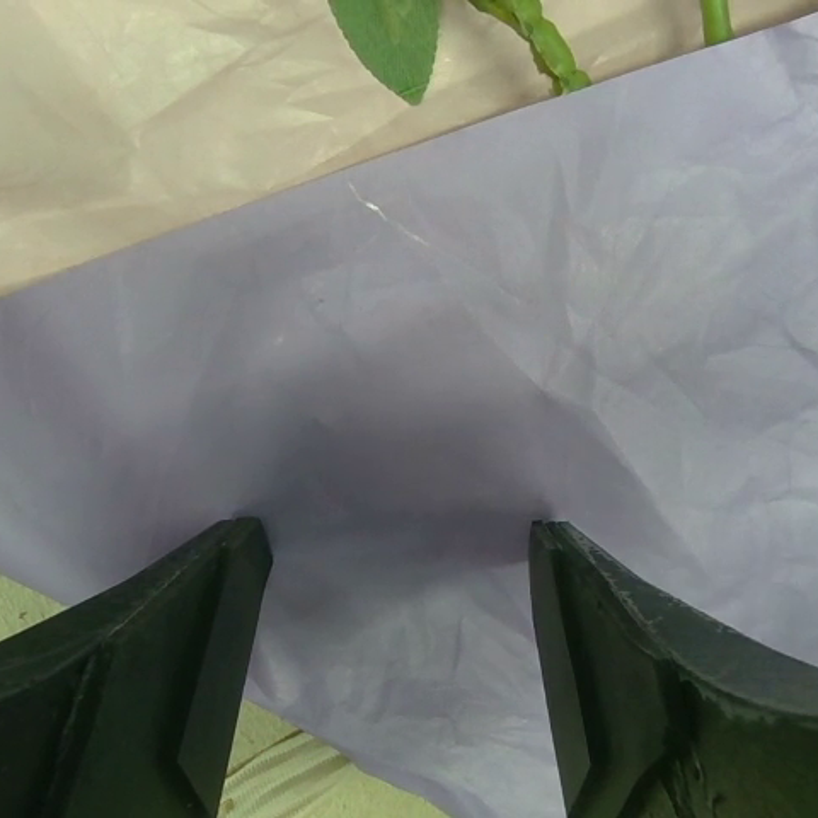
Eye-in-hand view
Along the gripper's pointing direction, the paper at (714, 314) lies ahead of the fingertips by 32 mm.
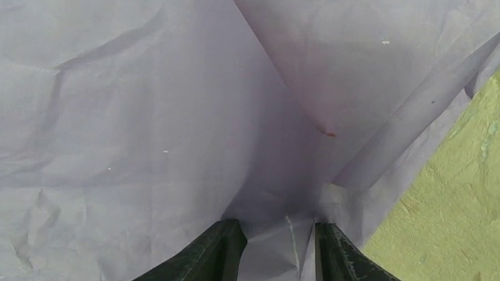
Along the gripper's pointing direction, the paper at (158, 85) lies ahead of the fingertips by 18 mm.
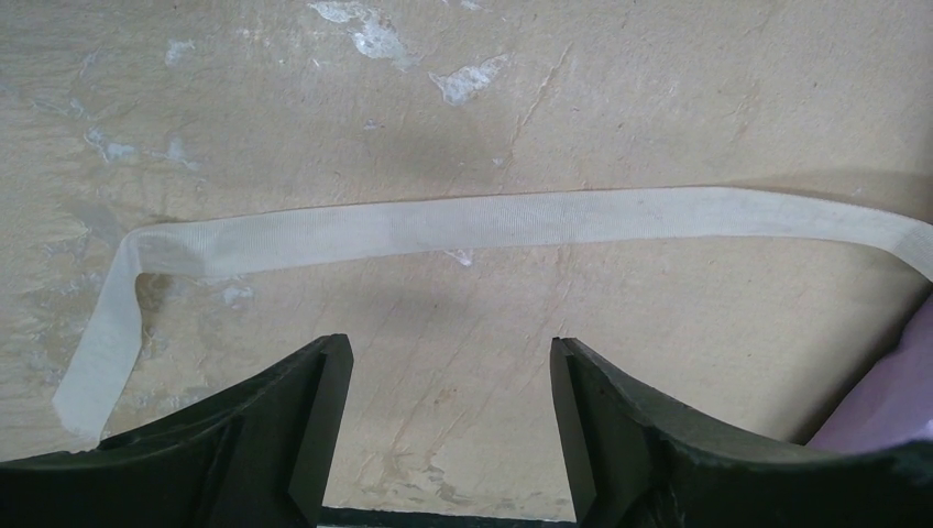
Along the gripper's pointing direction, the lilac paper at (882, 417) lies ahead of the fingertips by 22 mm.
